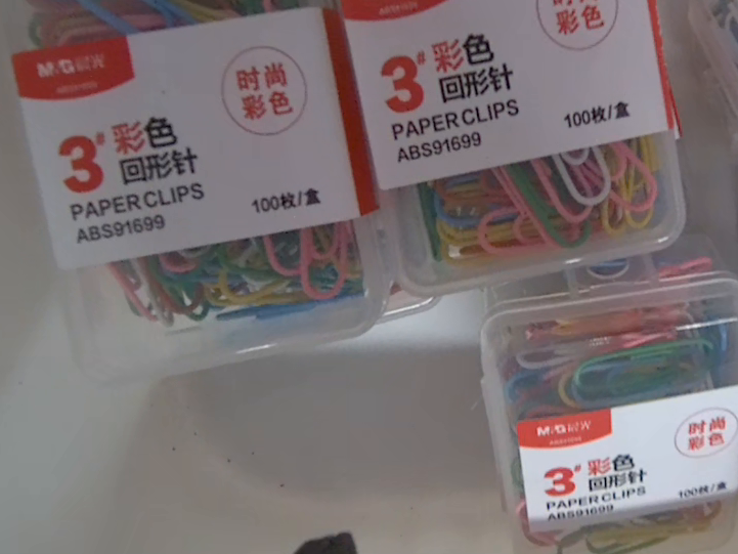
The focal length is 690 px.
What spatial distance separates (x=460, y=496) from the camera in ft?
0.577

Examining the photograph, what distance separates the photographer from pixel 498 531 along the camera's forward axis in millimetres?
172

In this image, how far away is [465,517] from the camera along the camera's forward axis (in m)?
0.175

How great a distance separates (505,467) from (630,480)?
0.97 inches

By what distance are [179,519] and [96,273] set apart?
2.54 inches

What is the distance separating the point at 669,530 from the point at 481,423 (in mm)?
49

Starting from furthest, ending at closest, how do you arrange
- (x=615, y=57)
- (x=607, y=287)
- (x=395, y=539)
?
(x=395, y=539) > (x=607, y=287) > (x=615, y=57)

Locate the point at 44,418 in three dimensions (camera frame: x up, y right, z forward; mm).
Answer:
(-22, -54, 144)

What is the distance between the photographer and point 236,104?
0.371 feet

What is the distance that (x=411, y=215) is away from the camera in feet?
0.372

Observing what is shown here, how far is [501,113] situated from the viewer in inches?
4.09

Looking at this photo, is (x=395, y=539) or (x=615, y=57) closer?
(x=615, y=57)

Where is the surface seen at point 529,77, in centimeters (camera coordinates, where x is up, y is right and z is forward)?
(2.9, 2.5, 10.2)

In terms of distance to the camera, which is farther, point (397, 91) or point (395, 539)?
point (395, 539)

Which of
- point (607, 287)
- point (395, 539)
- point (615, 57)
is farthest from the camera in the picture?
point (395, 539)

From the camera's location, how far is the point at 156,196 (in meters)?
0.118

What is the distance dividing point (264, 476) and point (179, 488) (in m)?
0.018

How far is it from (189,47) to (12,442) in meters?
0.070

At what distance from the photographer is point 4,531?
0.136 m

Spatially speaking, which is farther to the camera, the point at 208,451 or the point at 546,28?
the point at 208,451

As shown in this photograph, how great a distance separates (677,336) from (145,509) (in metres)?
0.115

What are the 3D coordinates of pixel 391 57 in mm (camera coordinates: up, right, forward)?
(32, 4, 106)

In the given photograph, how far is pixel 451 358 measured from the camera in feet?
0.556
